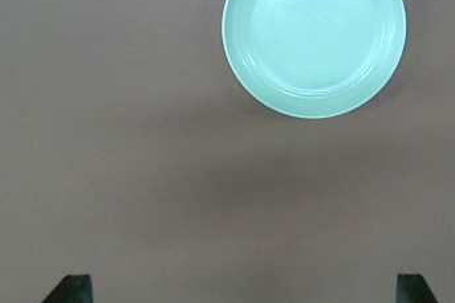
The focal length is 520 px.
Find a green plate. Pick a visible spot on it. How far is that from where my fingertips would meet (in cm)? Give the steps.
Where the fingertips would meet: pixel (246, 285), depth ≈ 16.4 cm
Green plate: pixel (312, 27), depth ≈ 57.1 cm
Forward = object depth − fingertip depth = 57.1 − 16.4 = 40.7 cm
Right of the fingertips ≈ 4.8 cm
Down from the fingertips ≈ -13.4 cm
Total distance = √(forward² + right² + down²) = √(40.7² + 4.8² + (-13.4)²) = 43.1 cm
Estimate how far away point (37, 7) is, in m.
0.57
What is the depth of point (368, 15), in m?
0.57
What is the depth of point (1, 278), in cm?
64.2
